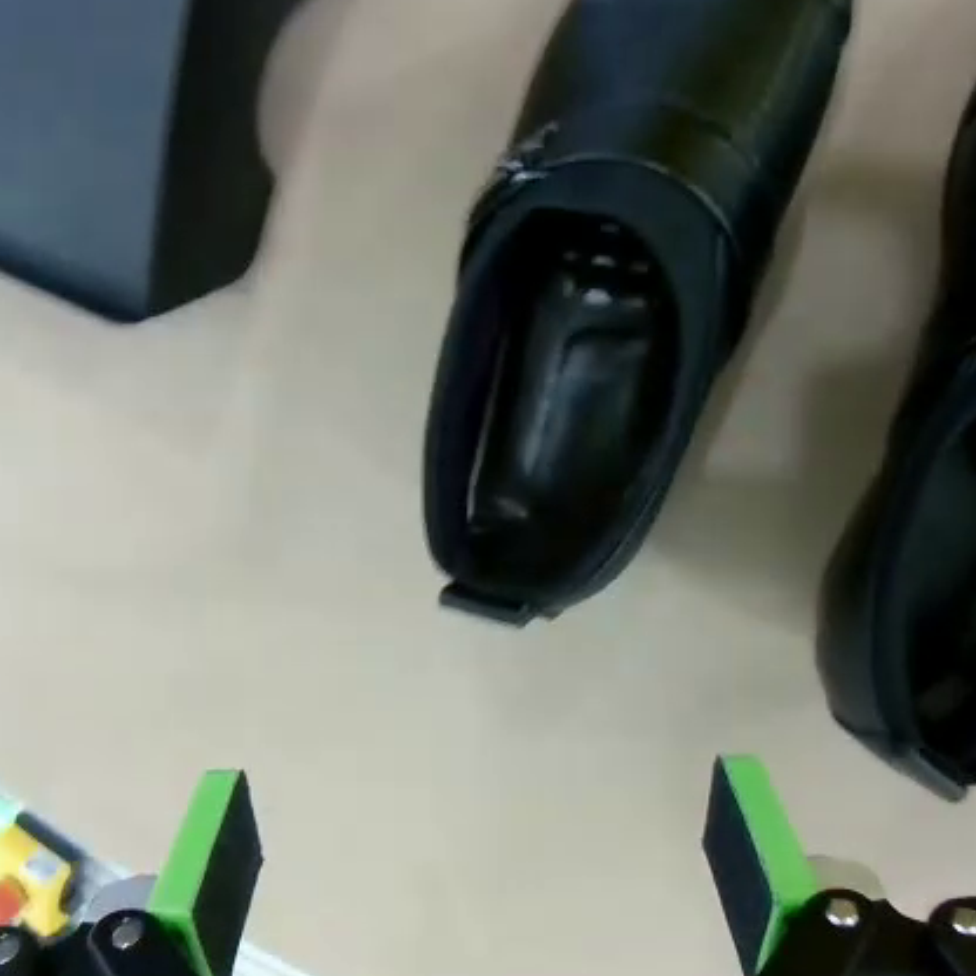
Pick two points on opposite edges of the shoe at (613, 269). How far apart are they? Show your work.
Physical size ≈ 7.4 cm
Edges: (471, 215), (745, 319)
Apparent size = √((745 − 471)² + (319 − 215)²) = 293 px
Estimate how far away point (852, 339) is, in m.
0.26
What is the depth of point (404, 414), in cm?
31.4
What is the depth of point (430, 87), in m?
0.28
